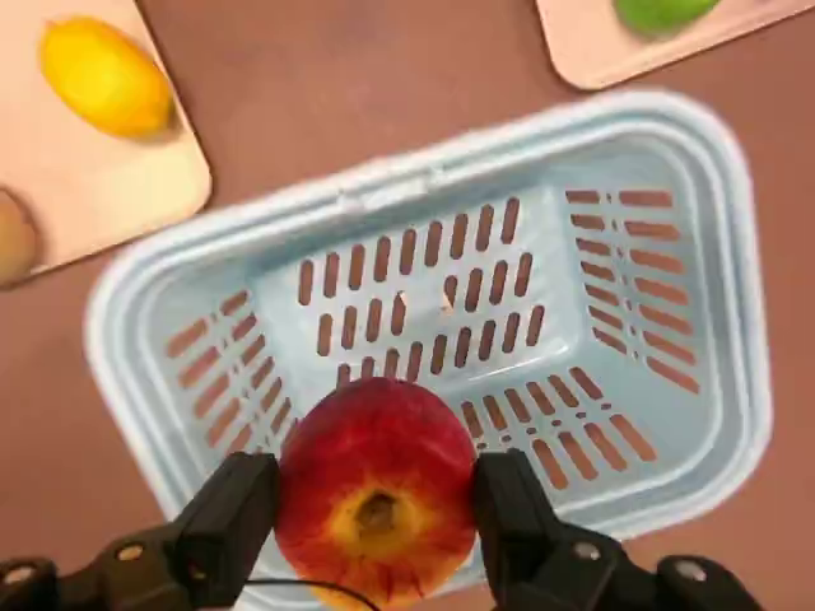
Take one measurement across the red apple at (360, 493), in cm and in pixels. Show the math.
Actual size ≈ 5.1 cm
Endpoints: (279, 493), (469, 493)
Size in pixels = 469 - 279 = 190 px
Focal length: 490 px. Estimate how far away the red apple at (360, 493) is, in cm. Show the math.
Distance = focal length × actual size / size in pixels = 490 × 5.1 / 190 = 13.2 cm
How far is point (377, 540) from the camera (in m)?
0.132
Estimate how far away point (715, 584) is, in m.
0.083
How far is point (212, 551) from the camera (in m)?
0.097
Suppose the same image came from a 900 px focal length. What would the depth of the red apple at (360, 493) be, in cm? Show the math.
Distance = focal length × actual size / size in pixels = 900 × 5.1 / 190 = 24.2 cm
